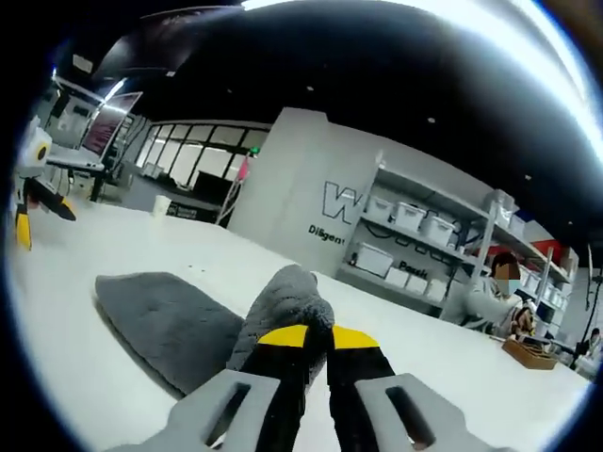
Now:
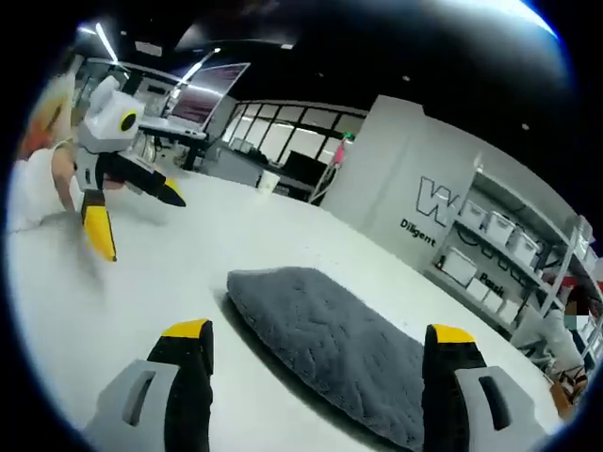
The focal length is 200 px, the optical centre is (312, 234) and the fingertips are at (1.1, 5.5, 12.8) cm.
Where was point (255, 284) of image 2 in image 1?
[116, 285]
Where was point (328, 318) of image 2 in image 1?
[169, 310]
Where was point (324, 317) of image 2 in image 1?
[166, 309]
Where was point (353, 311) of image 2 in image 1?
[195, 304]
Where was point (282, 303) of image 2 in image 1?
[134, 300]
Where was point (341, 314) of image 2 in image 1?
[181, 306]
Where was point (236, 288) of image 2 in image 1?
[103, 287]
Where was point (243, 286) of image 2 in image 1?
[107, 285]
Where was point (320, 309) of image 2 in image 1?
[164, 303]
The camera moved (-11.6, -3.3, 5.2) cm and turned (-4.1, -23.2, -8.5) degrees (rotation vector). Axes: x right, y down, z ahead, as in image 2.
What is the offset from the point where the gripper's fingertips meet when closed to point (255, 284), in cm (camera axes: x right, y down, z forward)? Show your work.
Match in image 1: (116, 285)
Lens distortion: too large to triangulate
Depth by eye ≈ 19.1 cm
Right of the camera ≈ -5.7 cm
Down from the camera ≈ 5.0 cm
Offset = (right, down, depth) - fingertips = (-5.7, 5.0, 19.1) - (1.1, 5.5, 12.8) = (-6.8, -0.5, 6.3) cm
Would the fingertips close on that exact spot? no
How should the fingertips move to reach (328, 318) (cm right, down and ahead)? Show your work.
Match in image 1: (169, 310)
Lens distortion: too large to triangulate
Depth by eye ≈ 19.4 cm
Right of the camera ≈ 1.7 cm
Down from the camera ≈ 8.7 cm
Offset = (right, down, depth) - fingertips = (1.7, 8.7, 19.4) - (1.1, 5.5, 12.8) = (0.6, 3.2, 6.6) cm
Would the fingertips close on that exact spot? no
